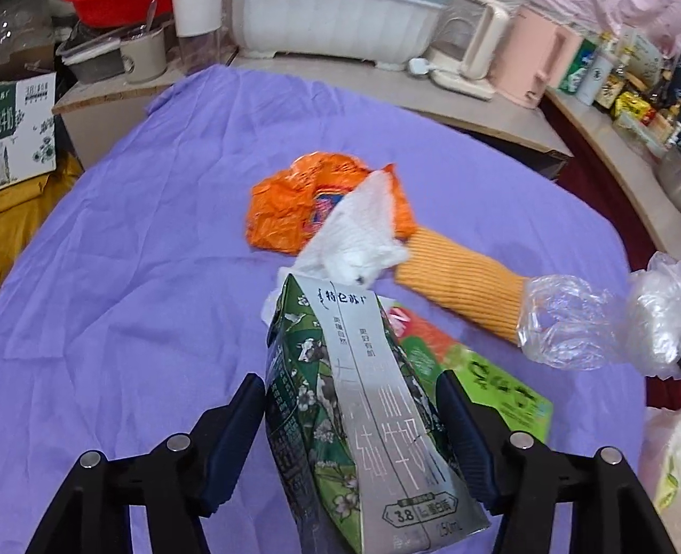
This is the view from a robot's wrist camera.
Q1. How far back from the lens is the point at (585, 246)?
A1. about 33.8 centimetres

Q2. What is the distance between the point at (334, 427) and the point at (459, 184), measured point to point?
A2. about 31.7 centimetres

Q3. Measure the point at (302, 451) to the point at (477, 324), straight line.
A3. about 20.5 centimetres

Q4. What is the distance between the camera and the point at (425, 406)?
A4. about 10.2 centimetres

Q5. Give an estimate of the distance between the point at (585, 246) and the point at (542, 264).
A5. about 11.3 centimetres

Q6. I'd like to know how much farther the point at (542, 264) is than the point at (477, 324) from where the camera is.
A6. about 5.3 centimetres

